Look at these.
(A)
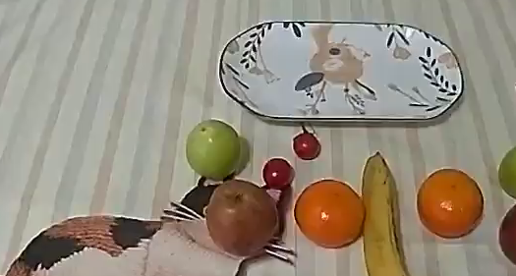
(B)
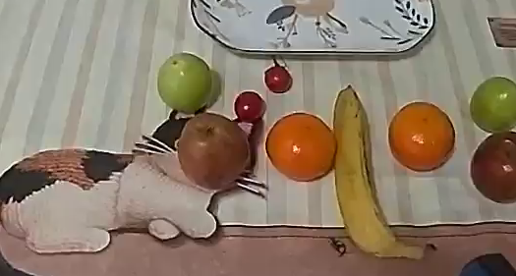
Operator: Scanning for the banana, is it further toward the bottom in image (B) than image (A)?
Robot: no
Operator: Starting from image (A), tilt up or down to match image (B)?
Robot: down
